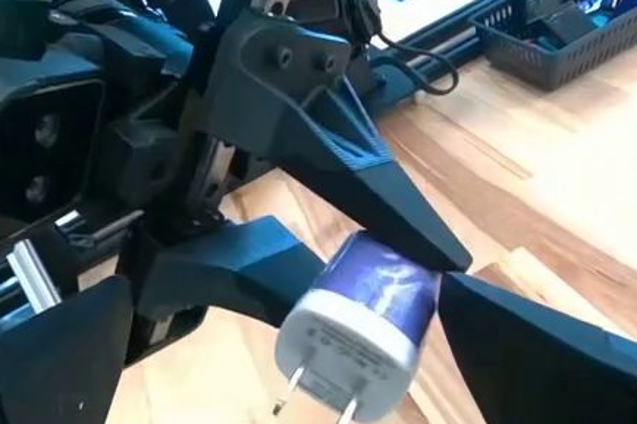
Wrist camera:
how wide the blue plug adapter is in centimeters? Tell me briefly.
2.9 cm

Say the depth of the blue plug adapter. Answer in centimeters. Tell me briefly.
Depth: 10.2 cm.

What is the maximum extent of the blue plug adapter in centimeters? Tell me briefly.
close to 4.0 cm

